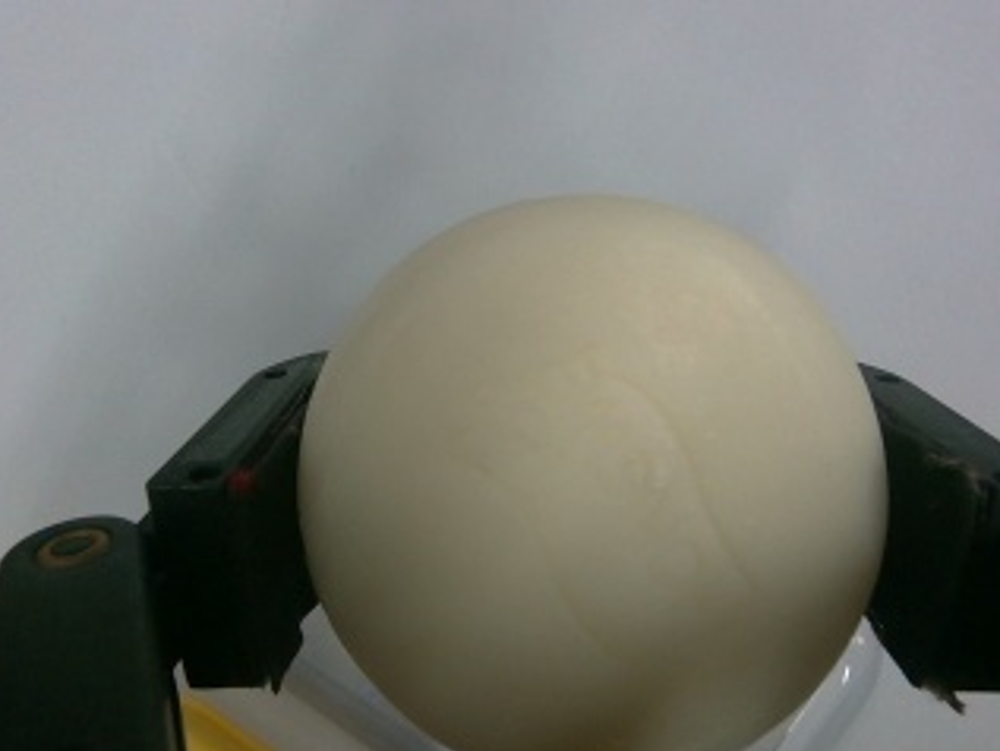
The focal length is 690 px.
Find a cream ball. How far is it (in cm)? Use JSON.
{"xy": [594, 500], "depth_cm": 6.7}
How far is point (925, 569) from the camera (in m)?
0.073
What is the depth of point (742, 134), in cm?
16.1
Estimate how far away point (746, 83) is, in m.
0.161
